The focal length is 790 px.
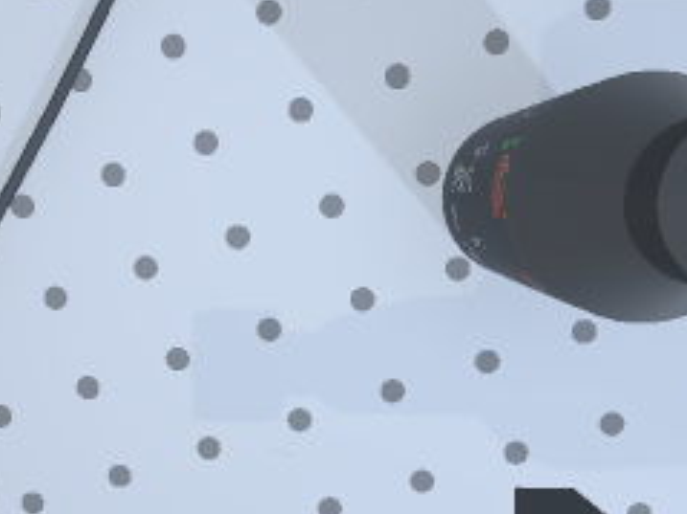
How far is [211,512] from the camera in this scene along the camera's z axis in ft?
0.860

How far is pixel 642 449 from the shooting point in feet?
0.881

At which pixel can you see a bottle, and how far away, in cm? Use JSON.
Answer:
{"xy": [651, 196], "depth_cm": 13.4}

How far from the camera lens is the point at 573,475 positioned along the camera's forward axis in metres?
0.268

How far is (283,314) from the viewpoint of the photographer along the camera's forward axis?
0.846 feet

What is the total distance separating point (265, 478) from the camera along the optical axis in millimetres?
262

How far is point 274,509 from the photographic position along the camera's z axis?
10.36 inches

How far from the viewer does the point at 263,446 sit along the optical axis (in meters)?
0.261

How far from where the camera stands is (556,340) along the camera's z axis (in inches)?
10.39
